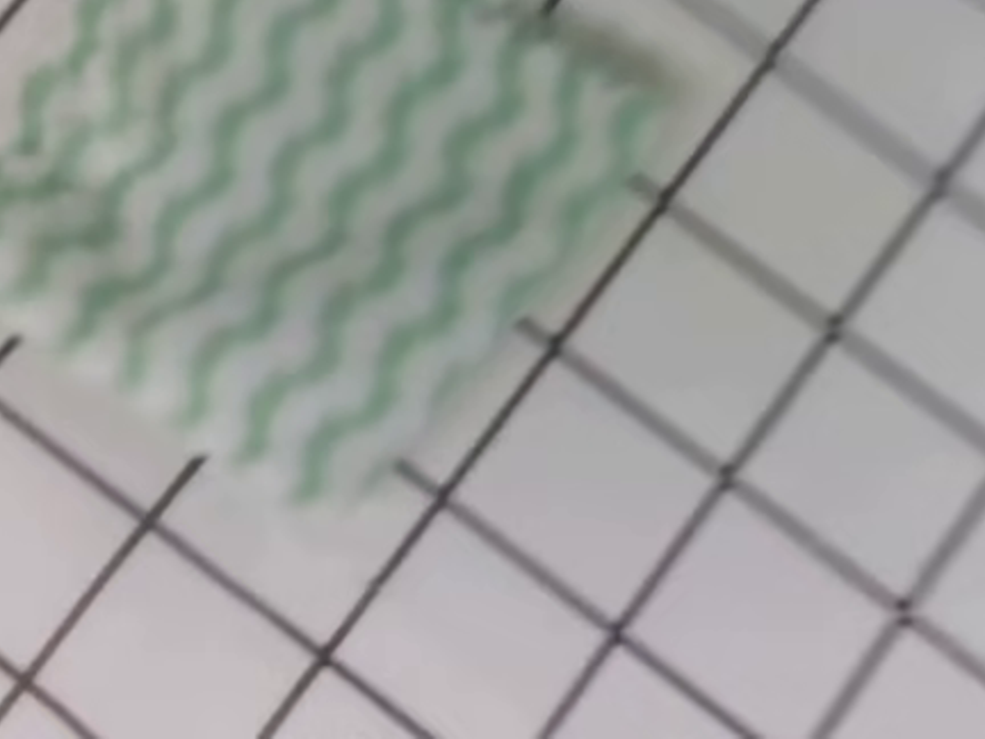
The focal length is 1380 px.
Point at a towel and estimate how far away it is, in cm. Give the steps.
Position in the image: (304, 195)
Opposite edges: (73, 3), (509, 326)
Size in the image = sqrt((509 - 73)^2 + (326 - 3)^2) = 543 px
Physical size ≈ 12.3 cm
Distance from the camera = focal length * physical size / size in the image = 1380 * 12.3 / 543 = 31.3 cm
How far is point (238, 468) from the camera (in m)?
0.30
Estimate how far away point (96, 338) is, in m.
0.30
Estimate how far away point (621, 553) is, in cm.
30.4
